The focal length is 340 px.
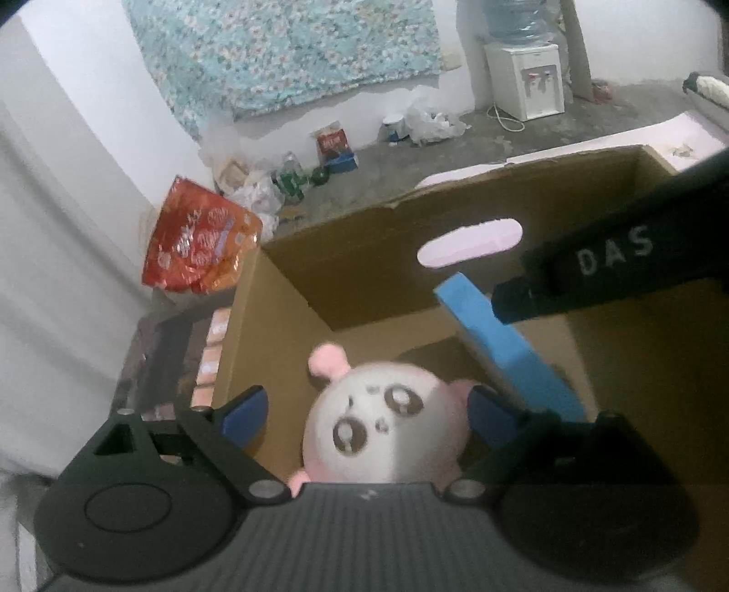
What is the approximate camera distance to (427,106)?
55.89 inches

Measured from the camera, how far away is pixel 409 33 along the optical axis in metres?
1.121

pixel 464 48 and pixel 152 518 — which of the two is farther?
pixel 464 48

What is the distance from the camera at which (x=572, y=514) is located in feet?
0.150

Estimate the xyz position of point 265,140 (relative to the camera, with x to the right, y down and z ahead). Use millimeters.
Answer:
(-480, -777, 1413)

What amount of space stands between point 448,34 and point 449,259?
1.523 m

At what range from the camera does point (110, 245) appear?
1.021m

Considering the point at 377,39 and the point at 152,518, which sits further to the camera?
the point at 377,39

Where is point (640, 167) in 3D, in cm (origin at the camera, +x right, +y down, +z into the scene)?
(19.0, -9.7, 16.7)

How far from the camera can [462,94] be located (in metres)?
1.379

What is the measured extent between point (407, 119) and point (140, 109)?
3.840 feet

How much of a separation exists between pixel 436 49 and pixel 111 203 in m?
1.466

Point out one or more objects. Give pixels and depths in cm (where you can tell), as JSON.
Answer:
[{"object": "white water dispenser", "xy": [524, 82]}, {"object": "open cardboard box", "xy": [364, 255], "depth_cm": 24.8}, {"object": "pack", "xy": [496, 345]}]

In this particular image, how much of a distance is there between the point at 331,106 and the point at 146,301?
1.173 m

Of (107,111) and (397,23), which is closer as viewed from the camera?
(107,111)

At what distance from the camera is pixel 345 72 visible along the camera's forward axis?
1.230m

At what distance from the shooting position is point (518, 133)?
1212 millimetres

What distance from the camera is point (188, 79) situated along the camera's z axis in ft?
3.584
